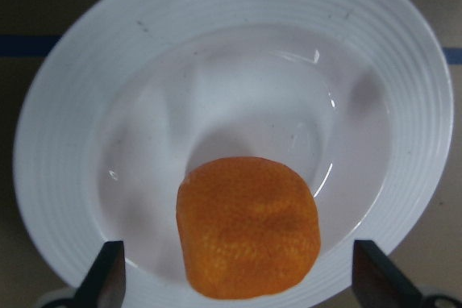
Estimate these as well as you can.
pre-approach gripper alignment for the white round plate located at (280, 53) (inches)	1.1 right, 3.4 up
in-plane offset from the gripper's centerline to the orange located at (247, 215) (inches)	0.4 right, 0.1 up
camera range to the white round plate located at (280, 53) (inches)	7.9
